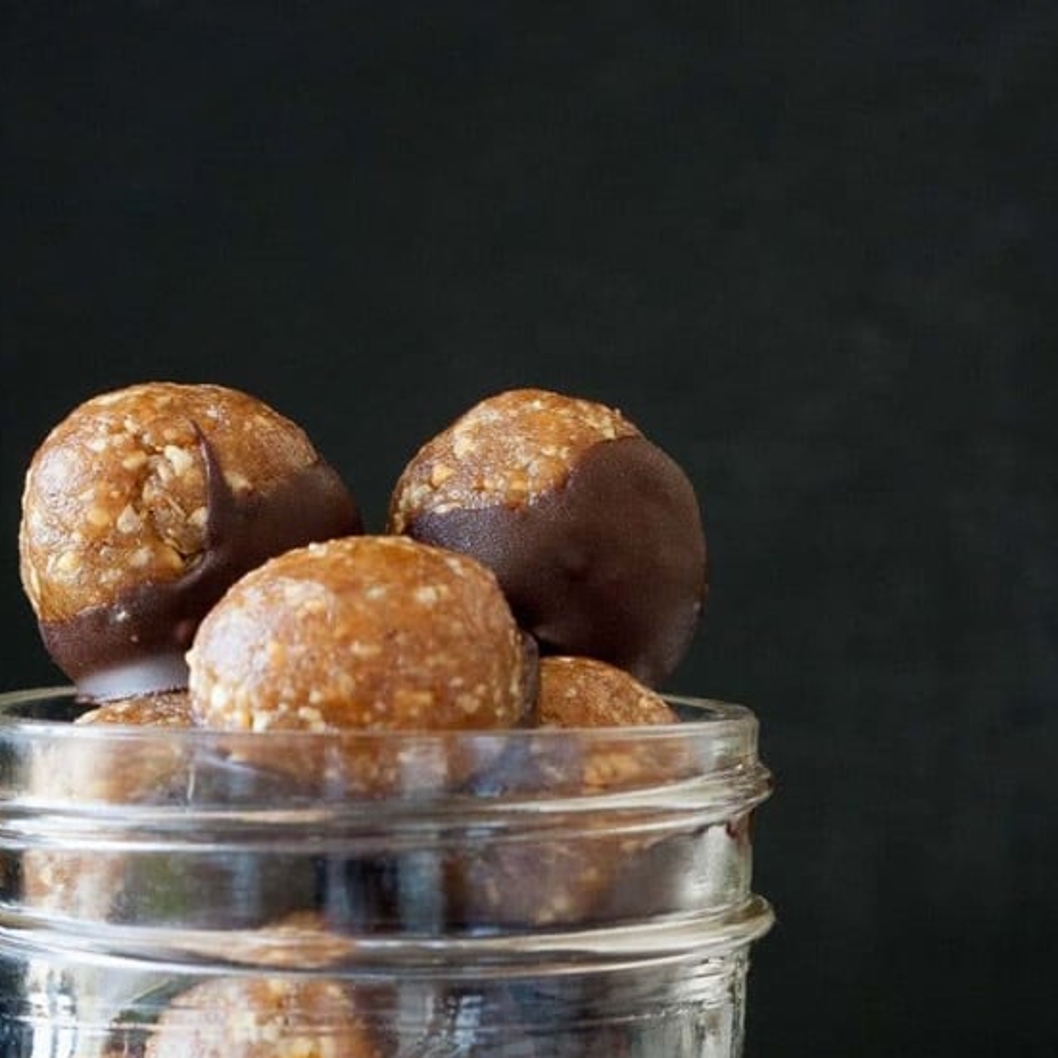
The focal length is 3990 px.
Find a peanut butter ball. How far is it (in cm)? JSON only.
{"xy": [361, 642], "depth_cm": 40.7}
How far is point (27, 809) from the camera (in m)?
0.435
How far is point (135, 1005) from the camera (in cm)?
43.2
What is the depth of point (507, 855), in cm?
41.5
